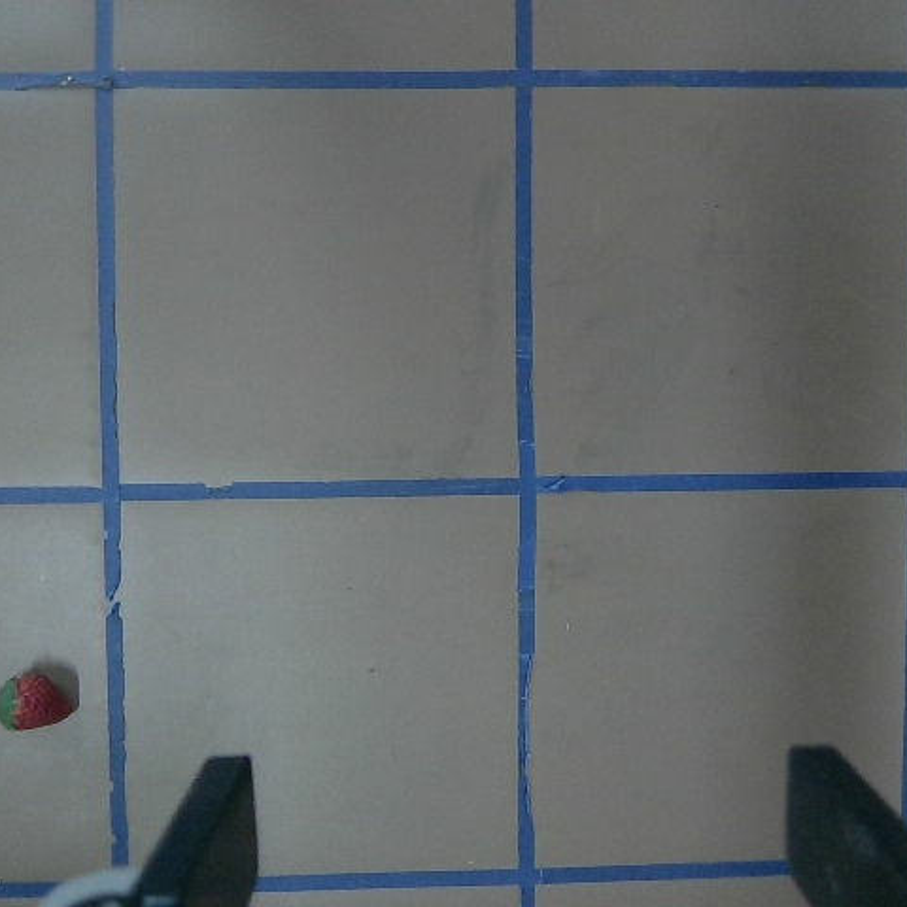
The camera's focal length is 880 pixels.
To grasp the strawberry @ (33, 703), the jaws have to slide left.
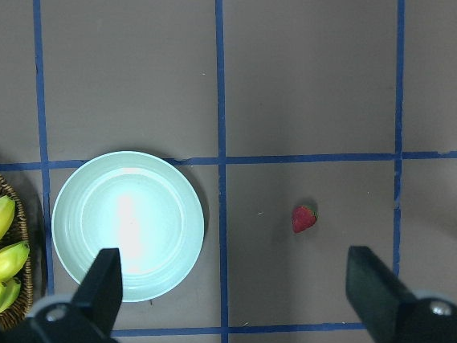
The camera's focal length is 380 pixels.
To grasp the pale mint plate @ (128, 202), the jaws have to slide left.
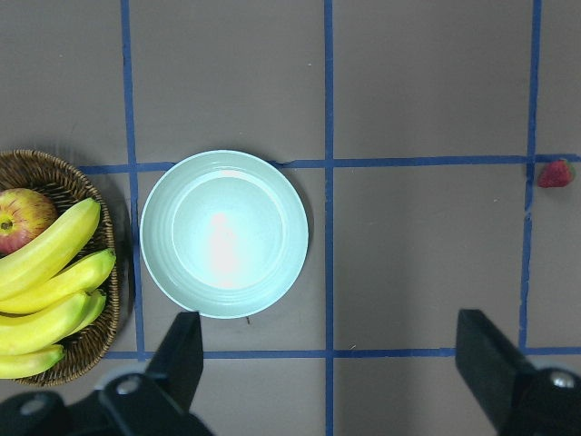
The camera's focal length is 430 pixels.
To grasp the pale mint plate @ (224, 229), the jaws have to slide left.
